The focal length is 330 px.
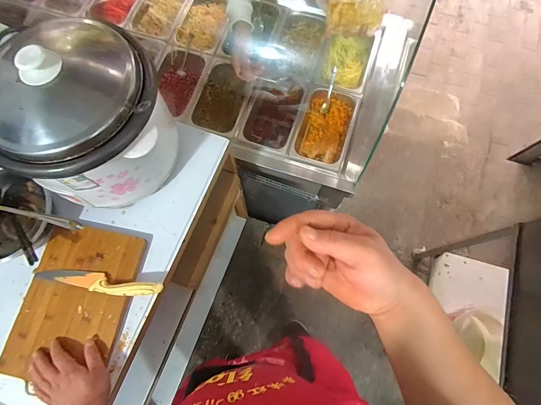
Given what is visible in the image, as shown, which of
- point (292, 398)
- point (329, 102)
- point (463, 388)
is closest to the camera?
point (463, 388)

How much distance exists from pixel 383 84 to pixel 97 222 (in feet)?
2.937

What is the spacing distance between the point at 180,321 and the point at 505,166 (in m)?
1.698

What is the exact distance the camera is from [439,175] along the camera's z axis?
1.629 metres

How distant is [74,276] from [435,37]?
2.527 metres

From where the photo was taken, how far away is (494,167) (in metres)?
1.657

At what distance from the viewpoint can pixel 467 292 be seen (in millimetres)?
1287

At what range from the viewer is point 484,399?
0.294 meters

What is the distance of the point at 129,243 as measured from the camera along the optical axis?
665mm

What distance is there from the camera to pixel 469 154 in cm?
168.2

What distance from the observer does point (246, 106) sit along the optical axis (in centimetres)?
101.4

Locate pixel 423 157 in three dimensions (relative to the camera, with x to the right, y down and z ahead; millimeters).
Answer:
(774, -231, 1662)

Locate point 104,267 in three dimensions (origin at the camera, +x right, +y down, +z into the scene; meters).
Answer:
(-0.335, 0.131, 0.656)

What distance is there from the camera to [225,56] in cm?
106.4

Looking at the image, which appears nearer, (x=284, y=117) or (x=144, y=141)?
(x=144, y=141)

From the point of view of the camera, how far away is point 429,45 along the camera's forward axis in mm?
2239

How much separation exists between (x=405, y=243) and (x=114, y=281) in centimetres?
129.3

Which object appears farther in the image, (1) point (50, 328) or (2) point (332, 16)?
(2) point (332, 16)

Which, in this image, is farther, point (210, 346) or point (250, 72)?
point (210, 346)

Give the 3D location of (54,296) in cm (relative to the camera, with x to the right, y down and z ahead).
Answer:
(-42.5, 18.5, 64.0)

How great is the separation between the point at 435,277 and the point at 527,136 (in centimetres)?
154.2

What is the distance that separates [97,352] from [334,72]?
95.2 centimetres

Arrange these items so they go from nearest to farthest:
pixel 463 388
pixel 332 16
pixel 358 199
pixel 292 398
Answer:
pixel 463 388, pixel 292 398, pixel 332 16, pixel 358 199
